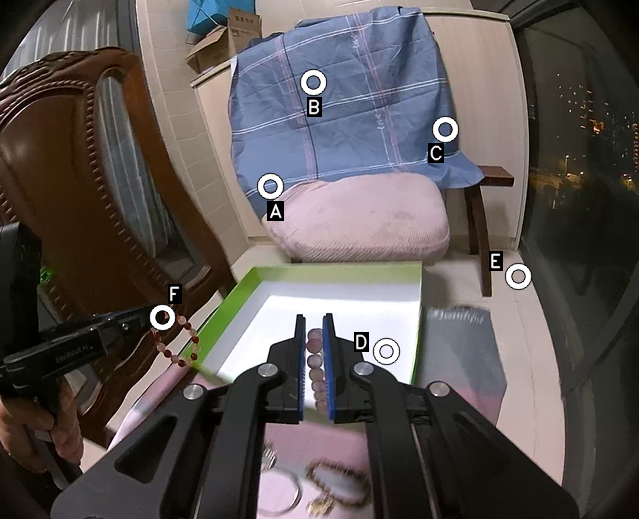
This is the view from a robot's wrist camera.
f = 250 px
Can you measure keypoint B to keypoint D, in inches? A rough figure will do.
38
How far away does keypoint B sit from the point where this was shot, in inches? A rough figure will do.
31
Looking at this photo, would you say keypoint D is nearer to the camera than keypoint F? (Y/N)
N
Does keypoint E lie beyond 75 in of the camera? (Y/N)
N
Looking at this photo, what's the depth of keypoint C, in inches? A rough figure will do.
28
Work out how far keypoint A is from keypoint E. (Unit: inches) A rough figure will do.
45
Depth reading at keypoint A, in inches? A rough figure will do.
37
